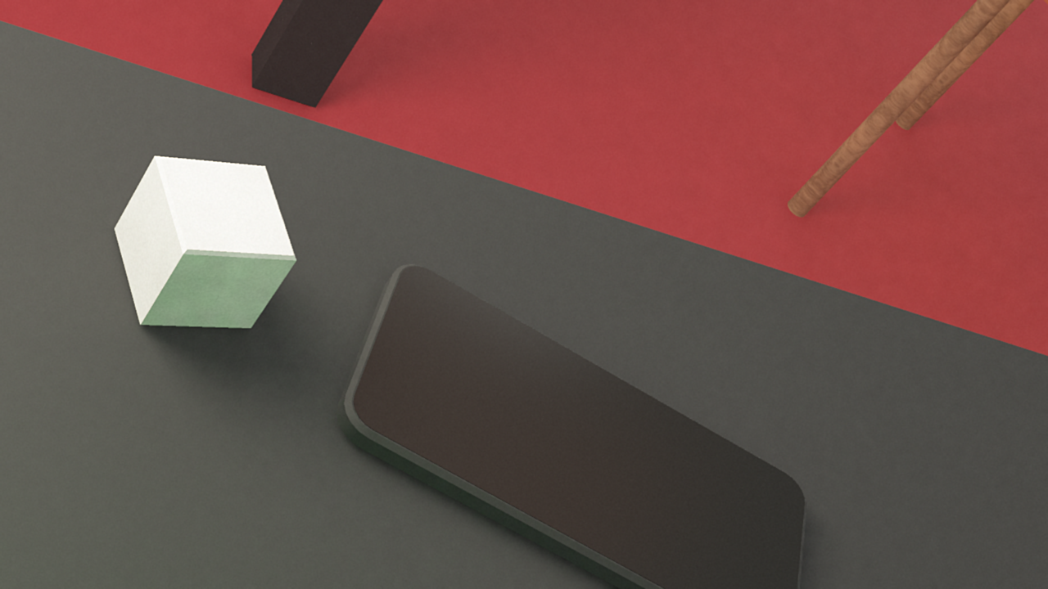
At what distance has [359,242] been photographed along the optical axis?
1.716ft

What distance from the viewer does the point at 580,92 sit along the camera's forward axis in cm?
214.9

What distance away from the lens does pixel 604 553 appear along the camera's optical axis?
1.585 feet

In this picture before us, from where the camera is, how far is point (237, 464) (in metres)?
0.447

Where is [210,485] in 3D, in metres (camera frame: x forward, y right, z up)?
(0.439, -0.080, -0.049)

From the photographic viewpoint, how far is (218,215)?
1.484ft

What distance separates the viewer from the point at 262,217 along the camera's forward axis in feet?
1.510

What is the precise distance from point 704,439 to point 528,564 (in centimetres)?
8.5

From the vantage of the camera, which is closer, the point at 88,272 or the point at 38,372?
the point at 38,372

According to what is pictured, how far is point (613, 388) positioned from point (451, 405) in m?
0.062

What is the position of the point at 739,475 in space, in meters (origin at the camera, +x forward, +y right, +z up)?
(0.533, 0.067, -0.056)

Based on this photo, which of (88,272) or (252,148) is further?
(252,148)

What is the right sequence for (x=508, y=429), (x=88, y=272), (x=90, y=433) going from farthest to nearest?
(x=508, y=429)
(x=88, y=272)
(x=90, y=433)

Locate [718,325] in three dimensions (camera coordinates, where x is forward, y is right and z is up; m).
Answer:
(0.589, 0.066, -0.011)

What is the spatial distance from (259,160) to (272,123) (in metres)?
0.019

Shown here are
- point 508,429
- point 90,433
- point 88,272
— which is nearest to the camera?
point 90,433

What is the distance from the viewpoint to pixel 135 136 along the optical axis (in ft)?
1.647

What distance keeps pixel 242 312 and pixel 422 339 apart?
0.056 m

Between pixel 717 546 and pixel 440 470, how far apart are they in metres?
0.092

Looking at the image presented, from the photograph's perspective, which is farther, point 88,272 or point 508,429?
point 508,429

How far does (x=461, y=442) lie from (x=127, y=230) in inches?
4.27

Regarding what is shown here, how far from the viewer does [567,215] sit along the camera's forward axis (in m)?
0.584

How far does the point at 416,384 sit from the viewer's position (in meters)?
0.486
